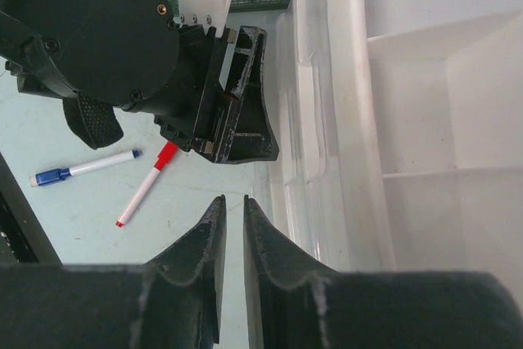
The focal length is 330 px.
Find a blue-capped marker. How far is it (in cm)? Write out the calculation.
Location: (47, 177)
Edge pixels: (31, 182), (140, 152)
Apparent size = √((140 − 31)² + (182 − 152)²) = 113 px
Real size ≈ 11.3 cm
Depth = focal length × real size / apparent size = 330 × 11.3 / 113 = 33.0 cm
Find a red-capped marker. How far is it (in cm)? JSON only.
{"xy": [166, 152], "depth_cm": 34.7}
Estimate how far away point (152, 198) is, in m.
0.352
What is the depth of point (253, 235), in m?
0.098
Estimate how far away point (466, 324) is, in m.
0.031
